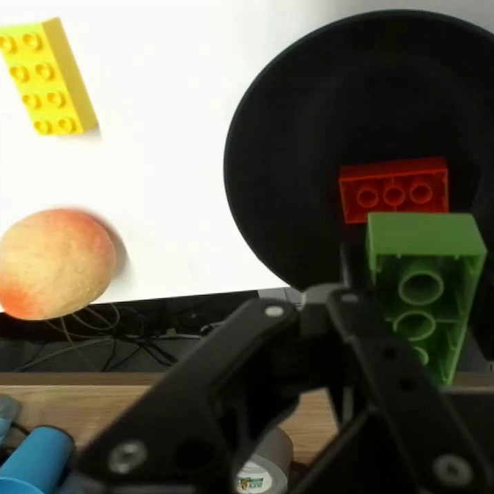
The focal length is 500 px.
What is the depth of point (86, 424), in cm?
68.8
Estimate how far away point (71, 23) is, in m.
0.29
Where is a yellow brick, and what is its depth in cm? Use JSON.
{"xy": [44, 76], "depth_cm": 29.0}
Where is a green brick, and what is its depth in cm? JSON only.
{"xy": [425, 236], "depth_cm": 15.0}
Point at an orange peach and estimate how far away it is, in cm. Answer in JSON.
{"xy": [55, 264], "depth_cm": 32.5}
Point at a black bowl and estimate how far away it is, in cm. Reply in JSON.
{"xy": [286, 143], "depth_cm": 29.2}
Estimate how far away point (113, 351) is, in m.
1.66
